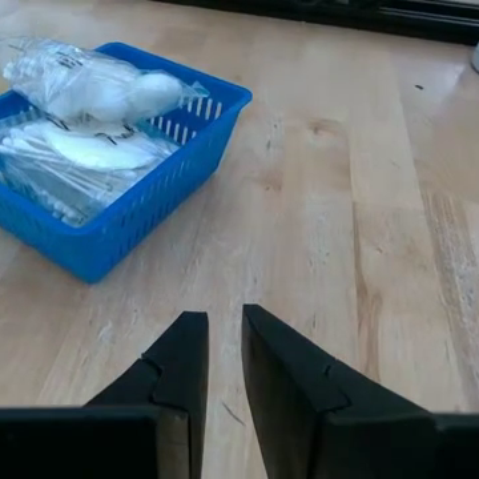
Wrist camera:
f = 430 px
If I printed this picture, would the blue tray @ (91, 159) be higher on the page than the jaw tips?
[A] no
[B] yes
B
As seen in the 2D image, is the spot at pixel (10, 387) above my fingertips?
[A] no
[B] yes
A
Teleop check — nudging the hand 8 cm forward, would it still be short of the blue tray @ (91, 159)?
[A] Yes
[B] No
A
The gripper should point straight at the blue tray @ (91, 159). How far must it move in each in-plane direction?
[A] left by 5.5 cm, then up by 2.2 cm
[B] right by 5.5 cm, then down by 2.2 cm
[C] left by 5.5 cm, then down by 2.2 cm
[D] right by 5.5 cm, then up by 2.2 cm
A
